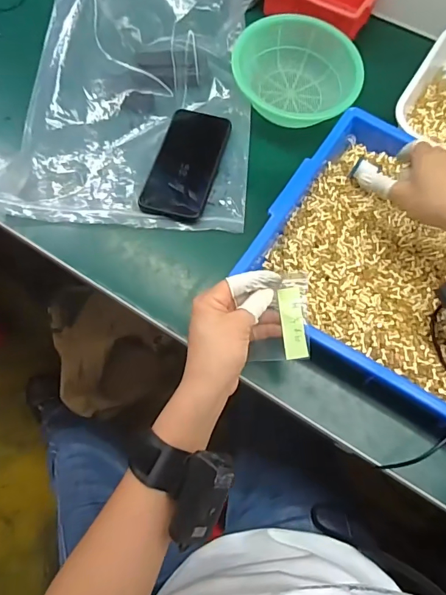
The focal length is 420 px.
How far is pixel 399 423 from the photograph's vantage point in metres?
0.42

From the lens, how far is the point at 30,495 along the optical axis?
114.0 centimetres

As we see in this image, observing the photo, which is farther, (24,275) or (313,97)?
(24,275)

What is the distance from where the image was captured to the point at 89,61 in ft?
1.68

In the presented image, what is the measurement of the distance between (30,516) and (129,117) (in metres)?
1.06

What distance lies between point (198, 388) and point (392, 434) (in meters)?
0.21

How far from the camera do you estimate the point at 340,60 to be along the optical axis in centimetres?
55.0

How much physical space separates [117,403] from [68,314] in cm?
27.7

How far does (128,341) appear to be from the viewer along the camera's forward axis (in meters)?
1.02

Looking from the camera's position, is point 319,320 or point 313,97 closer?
point 319,320

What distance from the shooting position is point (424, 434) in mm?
411

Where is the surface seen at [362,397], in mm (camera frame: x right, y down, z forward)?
(143, 100, 425)

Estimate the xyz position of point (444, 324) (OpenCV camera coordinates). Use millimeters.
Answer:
(223, 26, 416)

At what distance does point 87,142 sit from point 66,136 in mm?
27

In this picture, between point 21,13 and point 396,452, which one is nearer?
point 396,452

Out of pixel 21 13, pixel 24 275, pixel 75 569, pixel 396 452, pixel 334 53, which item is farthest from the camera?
pixel 24 275

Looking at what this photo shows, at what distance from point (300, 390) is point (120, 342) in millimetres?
678

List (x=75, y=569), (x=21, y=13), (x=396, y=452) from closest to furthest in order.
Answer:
(x=75, y=569)
(x=396, y=452)
(x=21, y=13)

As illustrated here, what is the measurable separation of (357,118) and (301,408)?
0.35 metres

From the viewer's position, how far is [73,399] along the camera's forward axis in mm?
1045

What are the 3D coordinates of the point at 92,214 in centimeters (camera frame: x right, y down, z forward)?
(-15.0, -9.7, 49.9)

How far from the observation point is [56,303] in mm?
1162

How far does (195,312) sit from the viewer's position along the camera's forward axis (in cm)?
36.9
